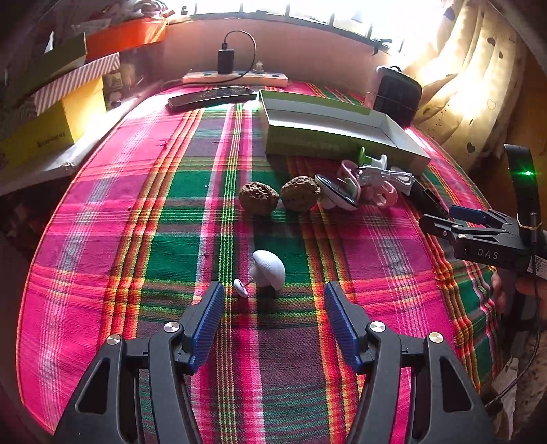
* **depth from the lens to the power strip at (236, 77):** 39 centimeters
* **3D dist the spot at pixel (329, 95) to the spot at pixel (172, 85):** 40 centimeters
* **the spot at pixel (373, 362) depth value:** 6 centimeters
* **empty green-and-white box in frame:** true
